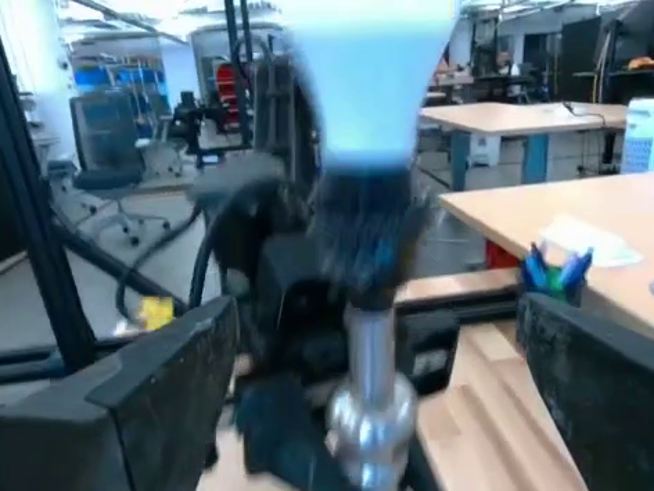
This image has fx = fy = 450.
Question: Estimate depth: the spot at pixel (15, 316). A rough figure will do. Say it as you would aloud.
Answer: eight feet

Question: Less than 1.3 feet between the lens and the stand at (367, 400)?
Answer: yes

Question: What's the camera depth reading for the spot at pixel (85, 108)? A rough figure will do. Say it as you would aloud.
Answer: eleven feet

Question: how far away is the spot at pixel (81, 189) from the stand at (367, 400)
A rough figure will do. Say it as you would aloud.
Answer: twelve feet

Question: Measured from the camera, is the spot at pixel (81, 76) farther than the spot at pixel (484, 443)?
Answer: yes

Question: How far do you reckon the spot at pixel (376, 461) is from the spot at pixel (85, 108)? A rough figure will do. Say it as you would aloud.
Answer: twelve feet

